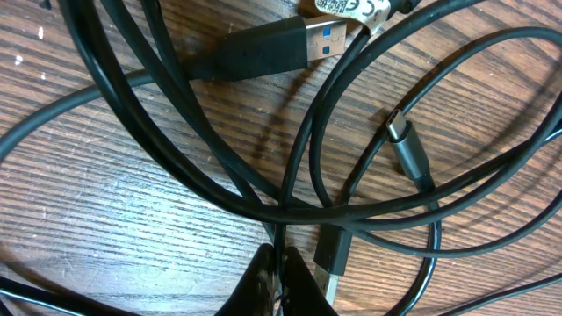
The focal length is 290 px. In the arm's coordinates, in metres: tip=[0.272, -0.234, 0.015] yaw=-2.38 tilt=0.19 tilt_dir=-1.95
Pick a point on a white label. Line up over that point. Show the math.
White label: pixel (375, 16)
Going straight down, the gripper lands at: (270, 222)
Error right in the image: about 0.031 m
Error up in the image: about 0.075 m
Image right, in the arm's axes = (cos(yaw), sin(yaw)) = (cos(-2.38), sin(-2.38)) = (-0.724, -0.690)
Image up, in the arm's axes = (-sin(yaw), cos(yaw)) = (0.690, -0.724)
Move = error right * image right + error up * image up = 0.031 * (-0.724, -0.690) + 0.075 * (0.690, -0.724) = (0.029, -0.076) m
Goal = tip + move = (0.272, -0.234) + (0.029, -0.076) = (0.301, -0.310) m
Length of the move = sqrt(0.029^2 + (-0.076)^2) = 0.081 m
Lined up before moving (within 0.02 m)? 0.081 >= 0.02, so no
